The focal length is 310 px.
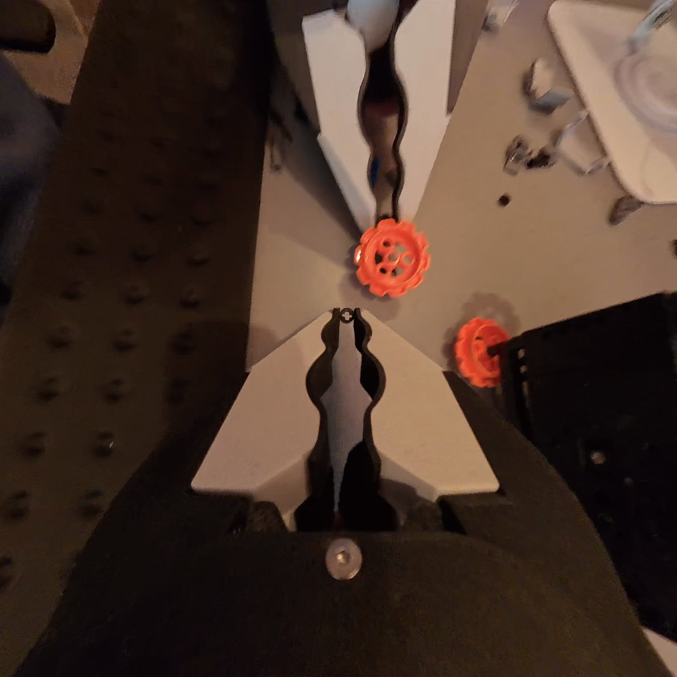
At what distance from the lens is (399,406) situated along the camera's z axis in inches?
3.24

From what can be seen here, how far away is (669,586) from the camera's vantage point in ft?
0.291

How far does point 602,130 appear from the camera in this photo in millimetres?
262

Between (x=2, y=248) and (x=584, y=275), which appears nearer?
(x=2, y=248)

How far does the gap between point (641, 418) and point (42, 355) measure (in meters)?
0.226

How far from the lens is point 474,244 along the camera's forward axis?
0.212 metres

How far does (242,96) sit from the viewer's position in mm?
189

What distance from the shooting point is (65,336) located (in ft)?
0.448

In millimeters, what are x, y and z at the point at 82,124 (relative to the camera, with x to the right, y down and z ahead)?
(-129, -108, 164)

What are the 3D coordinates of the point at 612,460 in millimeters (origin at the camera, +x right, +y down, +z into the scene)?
(98, 44, 108)

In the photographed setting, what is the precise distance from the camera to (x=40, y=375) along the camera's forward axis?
13.1 cm

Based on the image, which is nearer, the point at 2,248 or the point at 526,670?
the point at 526,670

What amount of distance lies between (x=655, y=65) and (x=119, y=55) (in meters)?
0.440

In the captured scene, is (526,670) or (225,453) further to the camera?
(225,453)

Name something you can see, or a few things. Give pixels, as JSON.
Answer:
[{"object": "small black bush", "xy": [347, 315]}]

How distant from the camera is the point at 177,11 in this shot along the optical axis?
0.195 m

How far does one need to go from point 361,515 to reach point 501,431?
0.347ft

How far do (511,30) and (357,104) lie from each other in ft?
0.859
